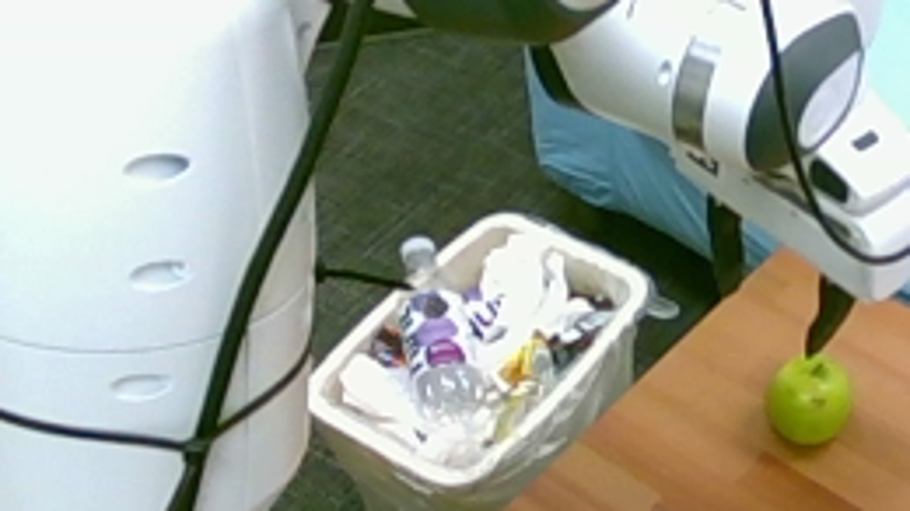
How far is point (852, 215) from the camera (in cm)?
87.7
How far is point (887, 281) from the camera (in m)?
0.910
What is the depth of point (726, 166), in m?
0.974
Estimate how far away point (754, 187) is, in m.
0.959
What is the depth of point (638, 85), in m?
0.784
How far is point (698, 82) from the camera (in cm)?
76.4
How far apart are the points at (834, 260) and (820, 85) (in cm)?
18.3
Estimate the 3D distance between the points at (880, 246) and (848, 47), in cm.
15.1
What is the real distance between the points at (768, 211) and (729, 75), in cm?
21.5
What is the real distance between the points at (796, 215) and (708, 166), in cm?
8.8
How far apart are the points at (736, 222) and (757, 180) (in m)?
0.065
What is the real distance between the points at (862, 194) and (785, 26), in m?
0.140
